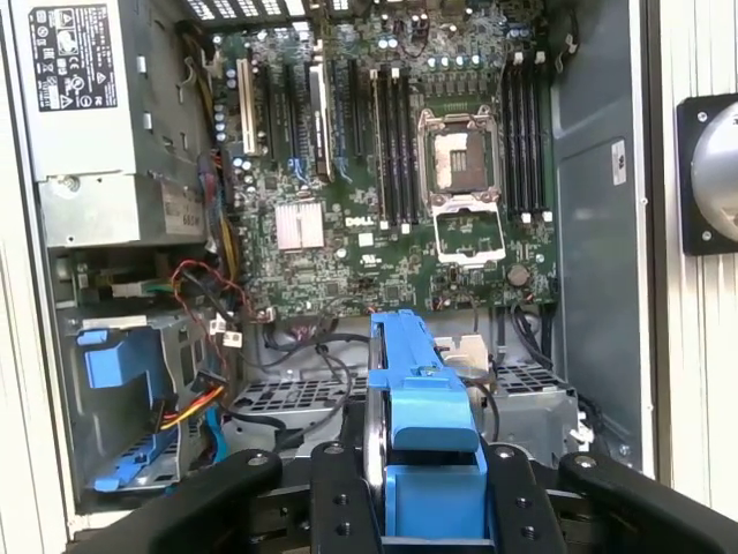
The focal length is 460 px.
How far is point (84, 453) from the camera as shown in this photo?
328mm

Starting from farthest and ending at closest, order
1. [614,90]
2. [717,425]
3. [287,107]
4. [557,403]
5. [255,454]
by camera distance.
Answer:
[717,425] → [287,107] → [557,403] → [614,90] → [255,454]

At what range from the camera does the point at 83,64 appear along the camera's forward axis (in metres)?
0.288

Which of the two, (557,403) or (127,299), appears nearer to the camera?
(127,299)

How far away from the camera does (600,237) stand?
14.28 inches

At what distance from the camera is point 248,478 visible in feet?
0.320

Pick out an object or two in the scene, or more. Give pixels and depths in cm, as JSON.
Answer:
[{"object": "green motherboard", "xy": [379, 173], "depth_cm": 43.8}]

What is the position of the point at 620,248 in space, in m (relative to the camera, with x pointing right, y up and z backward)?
(0.183, 0.025, -0.328)

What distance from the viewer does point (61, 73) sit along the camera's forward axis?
28.8cm

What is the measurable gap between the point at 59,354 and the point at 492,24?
0.459 metres

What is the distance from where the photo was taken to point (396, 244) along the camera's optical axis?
0.445 meters

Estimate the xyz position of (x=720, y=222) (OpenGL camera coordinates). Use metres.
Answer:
(0.354, 0.062, -0.454)

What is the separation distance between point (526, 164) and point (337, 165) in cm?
18.3

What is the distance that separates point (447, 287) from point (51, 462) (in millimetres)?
348

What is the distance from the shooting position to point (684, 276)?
0.479m

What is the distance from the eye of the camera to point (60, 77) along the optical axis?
11.37 inches

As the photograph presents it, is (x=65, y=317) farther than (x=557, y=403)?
No
